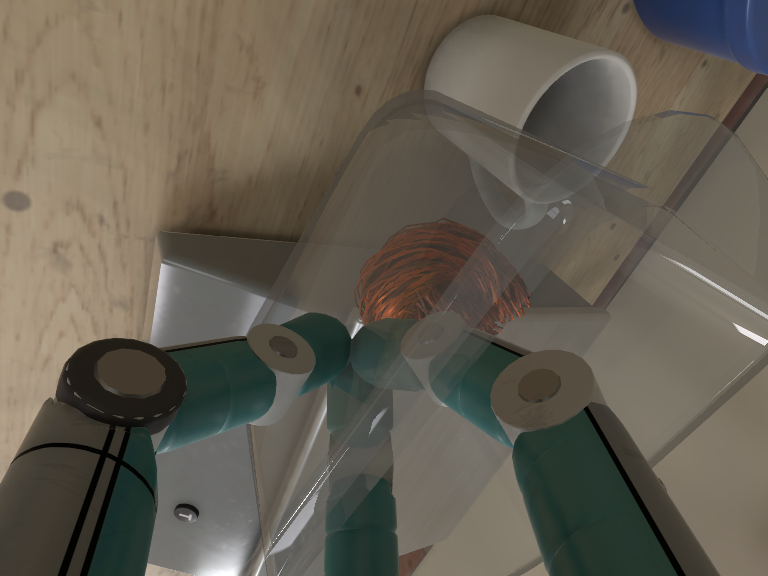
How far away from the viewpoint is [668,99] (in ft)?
1.323

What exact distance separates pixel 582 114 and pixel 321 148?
157mm

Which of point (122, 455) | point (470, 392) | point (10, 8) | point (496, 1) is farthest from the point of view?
point (496, 1)

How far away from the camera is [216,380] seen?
3.37 inches

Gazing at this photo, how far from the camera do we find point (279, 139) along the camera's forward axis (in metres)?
0.278

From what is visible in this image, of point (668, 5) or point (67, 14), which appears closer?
point (67, 14)

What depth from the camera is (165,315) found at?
0.266 meters

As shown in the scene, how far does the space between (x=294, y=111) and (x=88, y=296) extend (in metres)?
0.165

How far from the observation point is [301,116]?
27.6cm

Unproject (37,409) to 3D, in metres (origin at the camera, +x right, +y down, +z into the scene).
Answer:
(-0.231, 0.081, 0.318)

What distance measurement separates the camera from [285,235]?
0.320 meters

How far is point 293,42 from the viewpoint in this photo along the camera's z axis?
9.84 inches

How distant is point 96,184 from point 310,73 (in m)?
0.128

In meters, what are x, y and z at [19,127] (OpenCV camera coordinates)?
(-0.169, -0.074, 0.221)

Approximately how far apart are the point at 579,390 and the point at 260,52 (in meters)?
0.239

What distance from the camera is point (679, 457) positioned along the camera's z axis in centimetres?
51.0

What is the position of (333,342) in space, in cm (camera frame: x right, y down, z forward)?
(-1.2, 1.3, 11.7)

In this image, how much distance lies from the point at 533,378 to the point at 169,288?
226 mm

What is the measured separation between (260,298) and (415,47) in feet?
0.563

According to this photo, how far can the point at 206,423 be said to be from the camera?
0.084 metres

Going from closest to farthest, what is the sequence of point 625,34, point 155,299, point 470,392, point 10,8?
point 470,392 < point 10,8 < point 155,299 < point 625,34

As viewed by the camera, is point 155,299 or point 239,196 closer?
point 155,299

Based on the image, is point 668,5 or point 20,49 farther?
point 668,5
